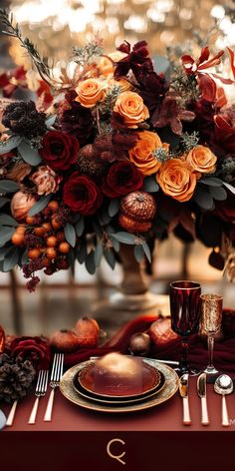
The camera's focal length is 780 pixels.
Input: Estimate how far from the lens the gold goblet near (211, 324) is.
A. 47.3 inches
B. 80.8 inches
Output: B
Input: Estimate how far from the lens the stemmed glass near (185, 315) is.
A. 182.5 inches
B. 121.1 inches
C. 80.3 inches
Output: C
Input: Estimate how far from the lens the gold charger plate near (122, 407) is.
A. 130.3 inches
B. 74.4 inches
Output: B
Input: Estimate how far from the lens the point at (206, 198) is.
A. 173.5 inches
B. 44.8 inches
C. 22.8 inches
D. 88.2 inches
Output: D
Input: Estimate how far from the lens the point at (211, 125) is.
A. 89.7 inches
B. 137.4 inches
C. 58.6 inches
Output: A
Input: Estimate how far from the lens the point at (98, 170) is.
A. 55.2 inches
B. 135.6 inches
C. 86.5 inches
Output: C
